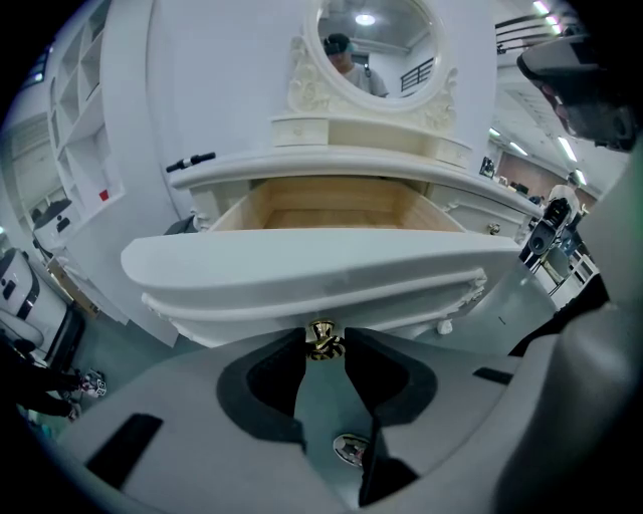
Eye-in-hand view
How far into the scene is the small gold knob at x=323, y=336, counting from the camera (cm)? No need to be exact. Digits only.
9

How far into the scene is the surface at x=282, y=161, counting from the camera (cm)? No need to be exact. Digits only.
18

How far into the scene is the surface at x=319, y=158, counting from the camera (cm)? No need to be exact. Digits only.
18

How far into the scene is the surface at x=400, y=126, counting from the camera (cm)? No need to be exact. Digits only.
36

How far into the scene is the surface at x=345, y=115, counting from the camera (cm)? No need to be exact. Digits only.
35

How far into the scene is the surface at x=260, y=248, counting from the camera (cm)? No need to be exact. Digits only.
9

